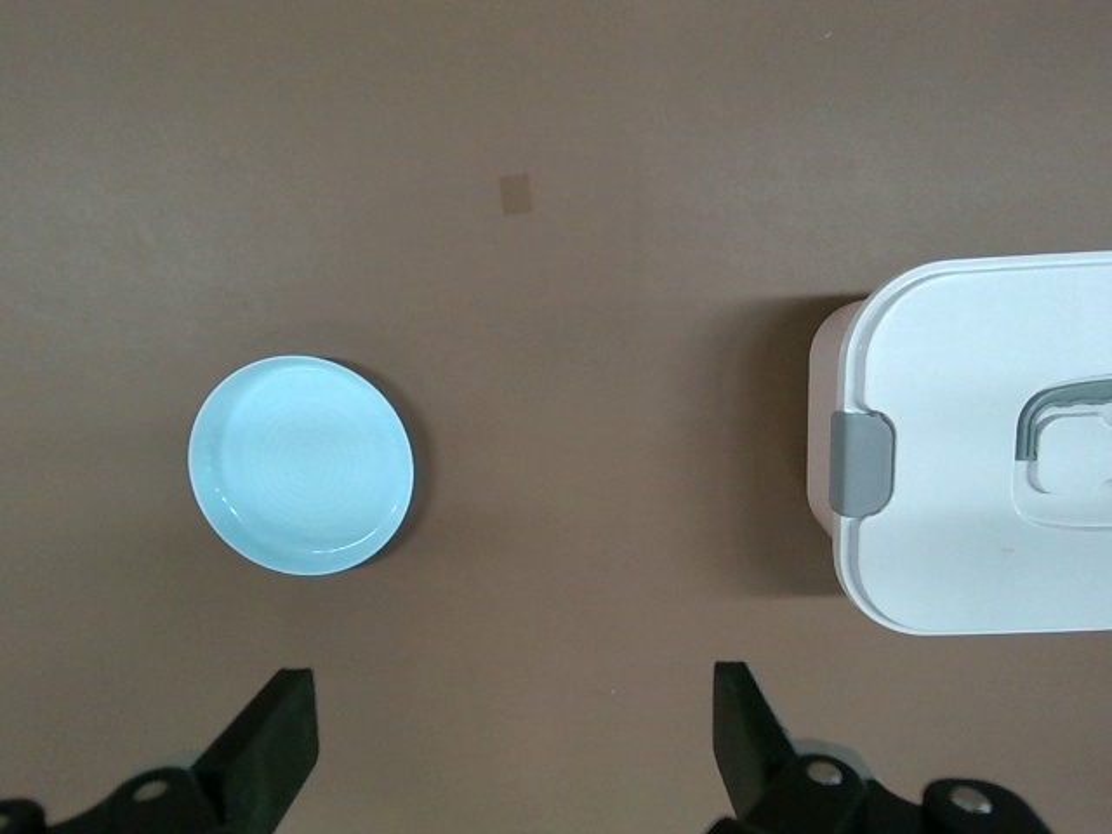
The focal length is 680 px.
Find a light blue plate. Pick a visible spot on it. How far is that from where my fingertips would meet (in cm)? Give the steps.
Where the fingertips would meet: at (519, 679), depth ≈ 16.4 cm
Light blue plate: at (299, 447), depth ≈ 56.1 cm
Forward = object depth - fingertip depth = 56.1 - 16.4 = 39.7 cm
Right of the fingertips ≈ -20.8 cm
Down from the fingertips ≈ -4.3 cm
Distance = √(forward² + right² + down²) = √(39.7² + (-20.8)² + (-4.3)²) = 45.0 cm
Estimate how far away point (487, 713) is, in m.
0.60
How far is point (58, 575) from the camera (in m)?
0.59
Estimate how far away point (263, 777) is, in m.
0.12
